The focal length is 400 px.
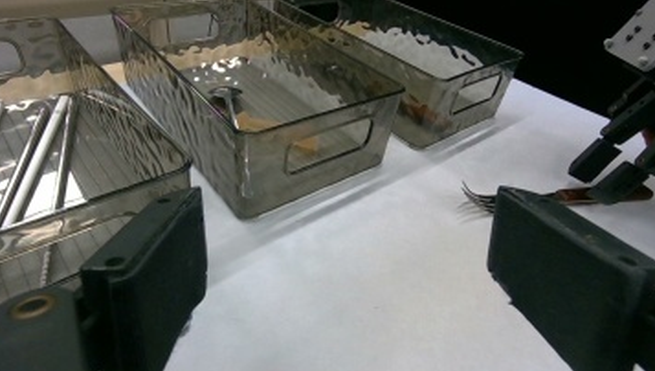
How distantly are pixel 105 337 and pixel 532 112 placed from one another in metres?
0.535

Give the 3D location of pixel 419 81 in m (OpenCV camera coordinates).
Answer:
(0.083, -0.094, 0.362)

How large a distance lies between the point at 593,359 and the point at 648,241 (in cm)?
34.3

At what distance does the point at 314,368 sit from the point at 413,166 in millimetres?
216

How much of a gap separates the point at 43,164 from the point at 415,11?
451mm

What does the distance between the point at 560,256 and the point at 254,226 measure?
232 mm

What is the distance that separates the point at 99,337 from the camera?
64 millimetres

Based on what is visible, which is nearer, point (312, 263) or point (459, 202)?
point (312, 263)

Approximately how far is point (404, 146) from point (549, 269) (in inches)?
12.77

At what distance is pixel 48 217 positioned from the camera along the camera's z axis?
17.1 cm

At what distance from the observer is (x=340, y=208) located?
317 millimetres

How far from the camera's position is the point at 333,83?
0.389 meters

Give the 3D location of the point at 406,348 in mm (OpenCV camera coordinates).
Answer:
(46, 94, 232)

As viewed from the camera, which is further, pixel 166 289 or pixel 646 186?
pixel 646 186

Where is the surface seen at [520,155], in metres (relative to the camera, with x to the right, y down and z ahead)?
(0.199, -0.031, 0.415)

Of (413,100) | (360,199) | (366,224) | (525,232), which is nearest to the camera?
(525,232)

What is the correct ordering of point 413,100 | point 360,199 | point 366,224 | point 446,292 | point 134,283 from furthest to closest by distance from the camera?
point 413,100
point 360,199
point 366,224
point 446,292
point 134,283

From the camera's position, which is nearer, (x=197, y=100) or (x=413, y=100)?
(x=197, y=100)

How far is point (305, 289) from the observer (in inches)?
9.98

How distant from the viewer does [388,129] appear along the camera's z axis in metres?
0.338

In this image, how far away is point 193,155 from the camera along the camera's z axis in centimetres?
32.2

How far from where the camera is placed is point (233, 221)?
11.42 inches

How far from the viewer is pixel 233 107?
40.8 cm
